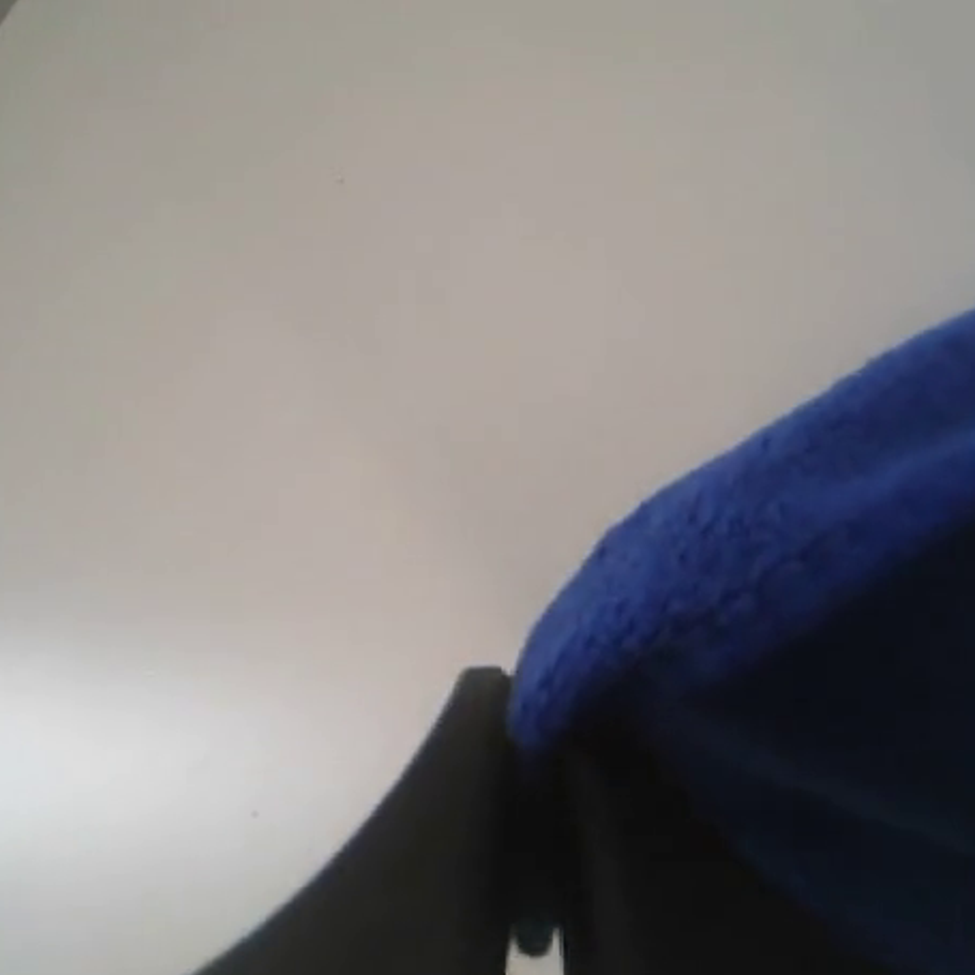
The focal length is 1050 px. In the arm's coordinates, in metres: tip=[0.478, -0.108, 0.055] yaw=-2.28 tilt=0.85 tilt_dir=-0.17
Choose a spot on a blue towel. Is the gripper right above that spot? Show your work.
Blue towel: pixel (901, 628)
Where the gripper would land: (674, 766)
Error right in the image ≈ 0.035 m
Error up in the image ≈ 0.016 m
Image right, in the arm's axes = (cos(yaw), sin(yaw)) = (cos(-2.28), sin(-2.28)) = (-0.651, -0.759)
Image up, in the arm's axes = (-sin(yaw), cos(yaw)) = (0.759, -0.651)
Move = error right × image right + error up × image up = 0.035 × (-0.651, -0.759) + 0.016 × (0.759, -0.651) = (-0.011, -0.037) m
Goal = tip + move = (0.478, -0.108) + (-0.011, -0.037) = (0.467, -0.145) m
Length of the move = √((-0.011)² + (-0.037)²) = 0.039 m
Lined up (within 0.02 m)? 0.039 ≥ 0.02, so no
